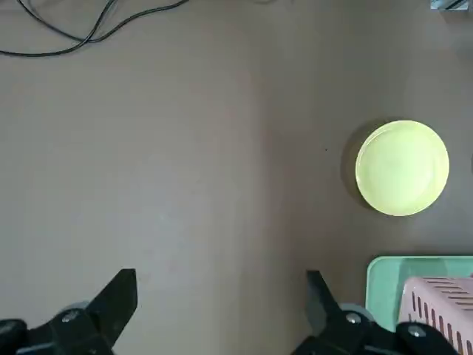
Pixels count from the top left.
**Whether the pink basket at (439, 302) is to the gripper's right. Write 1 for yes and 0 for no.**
1

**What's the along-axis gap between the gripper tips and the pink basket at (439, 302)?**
~22.8 centimetres

